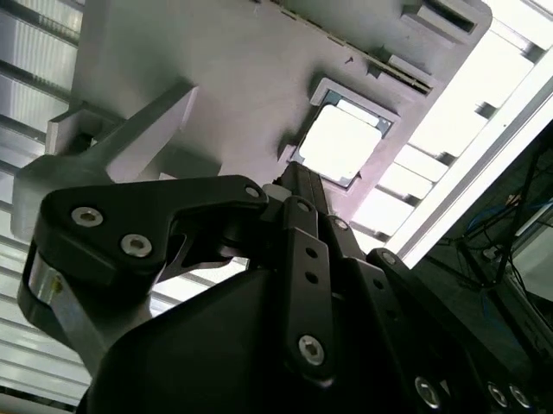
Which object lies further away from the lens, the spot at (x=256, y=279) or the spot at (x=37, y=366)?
the spot at (x=37, y=366)
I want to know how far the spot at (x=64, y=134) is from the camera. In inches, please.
8.3 inches
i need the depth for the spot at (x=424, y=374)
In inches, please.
2.8 inches
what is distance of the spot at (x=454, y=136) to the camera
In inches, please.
9.3 inches
